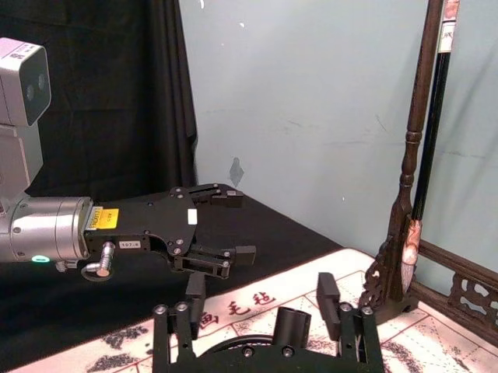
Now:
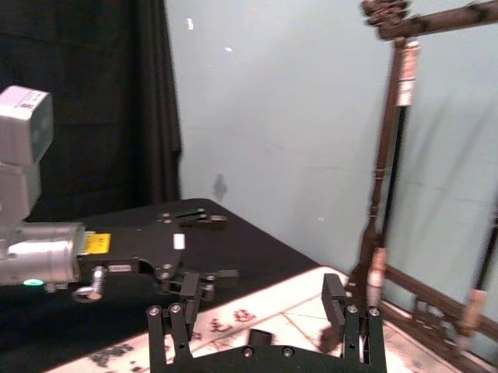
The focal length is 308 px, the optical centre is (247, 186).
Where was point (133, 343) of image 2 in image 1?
[148, 325]
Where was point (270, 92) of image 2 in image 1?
[287, 67]
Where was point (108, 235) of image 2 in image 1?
[117, 210]
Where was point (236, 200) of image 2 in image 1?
[253, 184]
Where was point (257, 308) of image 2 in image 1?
[276, 291]
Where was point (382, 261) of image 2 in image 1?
[416, 235]
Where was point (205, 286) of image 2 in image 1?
[221, 263]
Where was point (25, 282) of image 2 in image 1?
[33, 259]
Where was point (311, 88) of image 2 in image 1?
[331, 57]
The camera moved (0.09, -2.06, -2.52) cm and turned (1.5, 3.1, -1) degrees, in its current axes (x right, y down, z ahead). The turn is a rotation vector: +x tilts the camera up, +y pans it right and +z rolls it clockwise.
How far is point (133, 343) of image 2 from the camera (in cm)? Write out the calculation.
In image 1: (148, 325)
Lens distortion: small
With the camera's turn undone = (148, 325) rotated by (-1.5, -3.1, 1) degrees = (125, 336)
Disparity in x = 125 − 133 = -8 px, too small to triangulate
Depth ≈ 35.1 cm
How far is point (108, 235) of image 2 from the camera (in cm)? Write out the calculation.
In image 1: (117, 210)
Lens distortion: small
With the camera's turn undone = (117, 210) rotated by (-1.5, -3.1, 1) degrees = (96, 216)
Disparity in y = 216 − 235 = -19 px
Pixels from centre = 216 − 186 = 30 px
Depth = (focal length × move down − pixels from centre × move ahead) ÷ disparity = (308 × (-2.06) − 30 × (-2.52)) ÷ (-19) = (-634.48 − (-75.6)) ÷ (-19) = -558.88 ÷ (-19) = 29.4 cm
